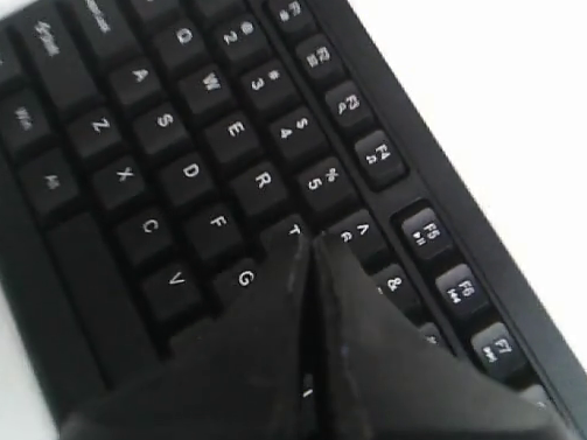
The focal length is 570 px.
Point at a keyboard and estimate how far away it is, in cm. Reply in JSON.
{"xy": [195, 104], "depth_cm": 18.7}
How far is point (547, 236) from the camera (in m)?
0.190
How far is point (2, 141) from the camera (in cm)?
19.1
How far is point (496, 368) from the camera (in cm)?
16.4
